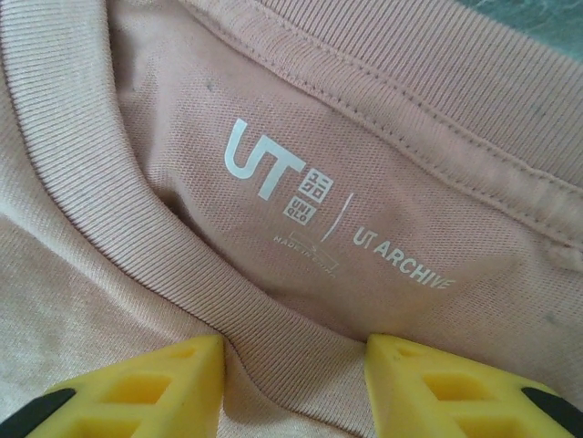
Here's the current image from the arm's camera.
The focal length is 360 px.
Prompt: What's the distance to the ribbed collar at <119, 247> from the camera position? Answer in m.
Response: 0.086 meters

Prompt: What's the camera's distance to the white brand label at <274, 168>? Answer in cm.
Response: 8.0 centimeters

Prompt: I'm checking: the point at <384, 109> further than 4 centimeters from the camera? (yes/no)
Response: yes

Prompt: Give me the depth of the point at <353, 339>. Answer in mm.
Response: 94 millimeters

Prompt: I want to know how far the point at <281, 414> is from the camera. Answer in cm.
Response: 9.6 centimeters

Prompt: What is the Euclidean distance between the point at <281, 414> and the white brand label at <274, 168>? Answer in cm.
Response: 6.6 centimeters

